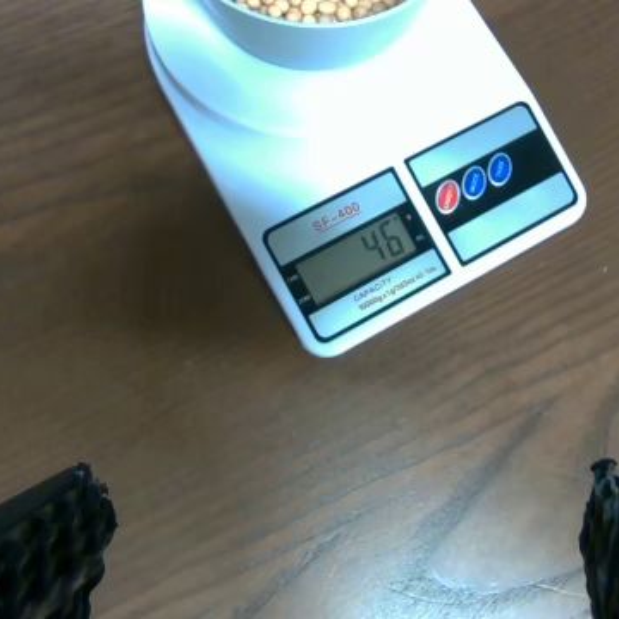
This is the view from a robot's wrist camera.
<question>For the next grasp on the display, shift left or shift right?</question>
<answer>Right.</answer>
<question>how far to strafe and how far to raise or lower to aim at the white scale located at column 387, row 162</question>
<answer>Right 1.7 cm / up 2.1 cm.</answer>
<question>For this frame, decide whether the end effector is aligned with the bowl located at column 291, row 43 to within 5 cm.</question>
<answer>No.</answer>
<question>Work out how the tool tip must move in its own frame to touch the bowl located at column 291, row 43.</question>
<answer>Left 2.2 cm / up 7.0 cm / forward 15.8 cm.</answer>
